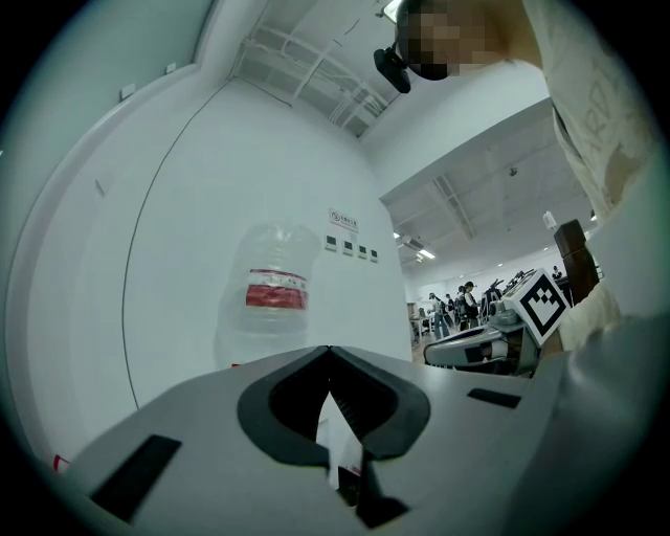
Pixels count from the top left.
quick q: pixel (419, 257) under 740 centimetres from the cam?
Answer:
Yes
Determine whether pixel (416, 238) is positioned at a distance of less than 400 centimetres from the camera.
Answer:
No
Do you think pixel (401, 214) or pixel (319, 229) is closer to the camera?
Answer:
That's pixel (319, 229).
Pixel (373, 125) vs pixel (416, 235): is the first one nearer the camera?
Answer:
Yes
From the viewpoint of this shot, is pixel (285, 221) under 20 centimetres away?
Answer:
No
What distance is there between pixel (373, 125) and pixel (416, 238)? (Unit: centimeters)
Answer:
It's about 387 centimetres.
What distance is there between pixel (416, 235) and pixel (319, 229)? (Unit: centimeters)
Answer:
Approximately 471 centimetres.
